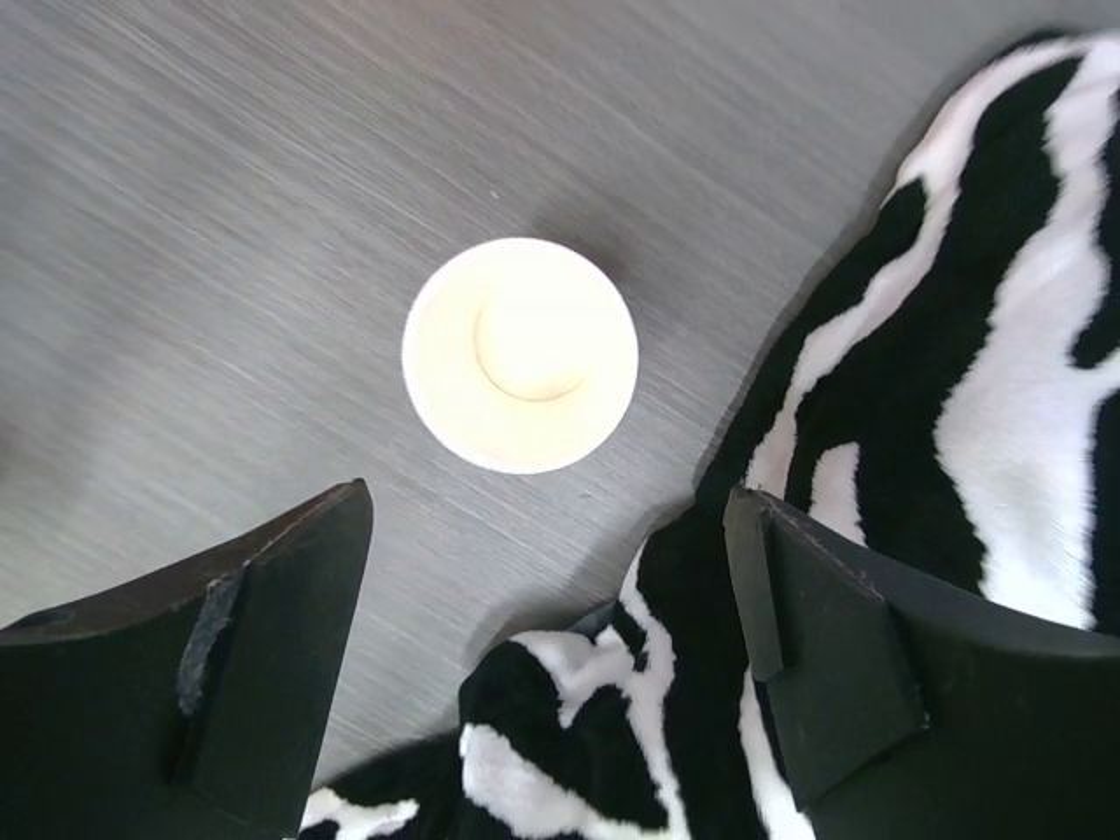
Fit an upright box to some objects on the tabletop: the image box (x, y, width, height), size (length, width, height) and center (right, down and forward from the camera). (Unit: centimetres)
white round cup: [402, 238, 237, 236]; [8.7, 8.6, 10.3]; [-1.3, -3.3, 30.9] cm

